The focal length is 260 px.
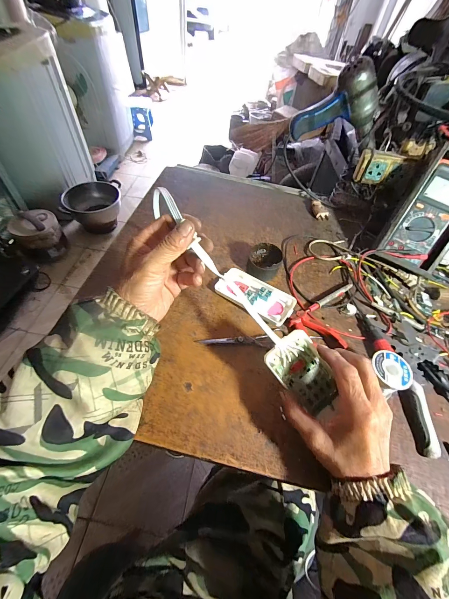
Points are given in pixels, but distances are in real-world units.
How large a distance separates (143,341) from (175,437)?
0.129 m

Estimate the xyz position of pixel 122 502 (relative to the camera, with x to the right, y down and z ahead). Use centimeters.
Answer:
(-34.6, 69.2, 86.7)

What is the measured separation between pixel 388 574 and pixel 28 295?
156.4 cm

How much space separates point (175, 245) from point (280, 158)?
5.921 feet

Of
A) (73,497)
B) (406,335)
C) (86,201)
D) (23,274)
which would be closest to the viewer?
(73,497)

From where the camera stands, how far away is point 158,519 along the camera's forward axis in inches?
33.62

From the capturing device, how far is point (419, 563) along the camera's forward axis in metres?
0.219

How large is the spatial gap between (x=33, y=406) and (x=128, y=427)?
0.322 feet

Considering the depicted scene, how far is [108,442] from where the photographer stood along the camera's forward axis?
0.279 m

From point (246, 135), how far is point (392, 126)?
169.1cm

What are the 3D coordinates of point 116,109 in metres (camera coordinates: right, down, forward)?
(-0.789, -1.383, 1.921)

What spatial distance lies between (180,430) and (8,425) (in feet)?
0.554

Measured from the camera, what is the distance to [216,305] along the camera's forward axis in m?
0.426

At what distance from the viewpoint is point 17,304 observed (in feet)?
4.101

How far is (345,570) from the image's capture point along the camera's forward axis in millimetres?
260

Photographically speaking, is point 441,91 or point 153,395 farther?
point 441,91

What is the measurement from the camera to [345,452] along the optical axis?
262 millimetres

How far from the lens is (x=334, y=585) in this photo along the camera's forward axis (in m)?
0.269

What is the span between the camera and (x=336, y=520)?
25.2cm

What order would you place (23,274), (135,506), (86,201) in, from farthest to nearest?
(86,201) → (23,274) → (135,506)

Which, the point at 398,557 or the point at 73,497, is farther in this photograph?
the point at 73,497

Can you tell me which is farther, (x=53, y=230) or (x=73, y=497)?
(x=53, y=230)

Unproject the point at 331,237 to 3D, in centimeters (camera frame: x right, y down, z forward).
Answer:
(22.8, -13.1, 56.5)
